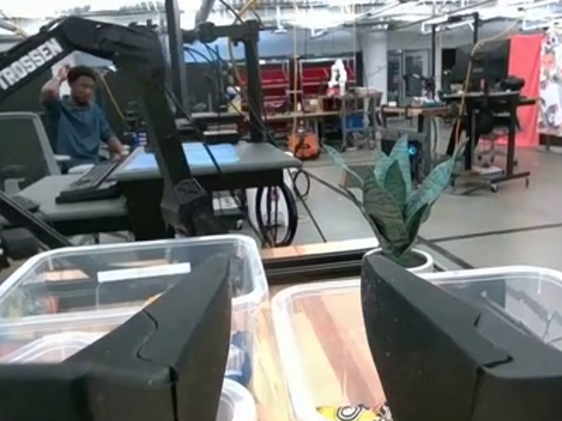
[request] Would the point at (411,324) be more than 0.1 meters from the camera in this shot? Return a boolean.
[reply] false
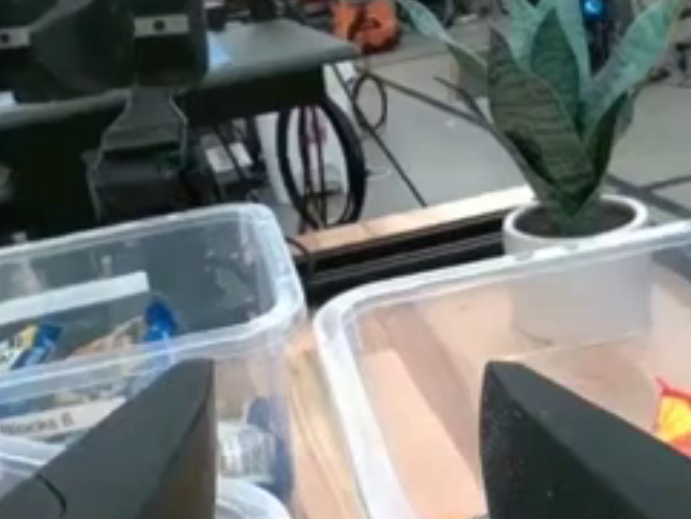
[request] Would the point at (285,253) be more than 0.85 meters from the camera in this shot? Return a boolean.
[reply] false
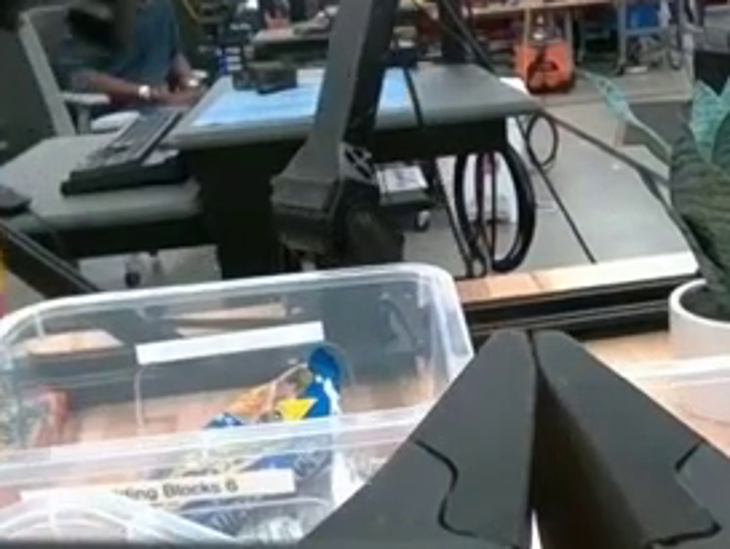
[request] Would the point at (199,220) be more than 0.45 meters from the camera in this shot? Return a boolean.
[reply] true
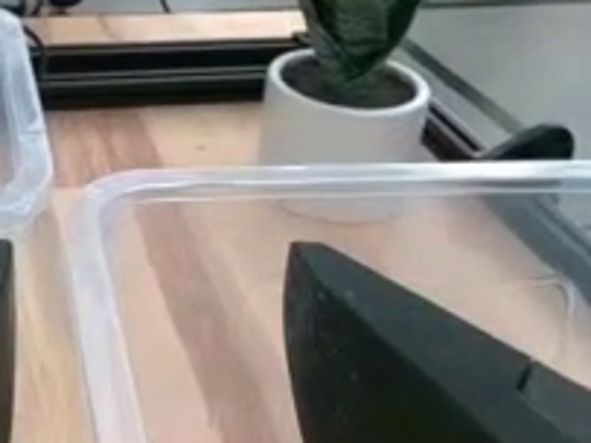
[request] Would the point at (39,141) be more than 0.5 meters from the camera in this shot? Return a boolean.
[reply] false
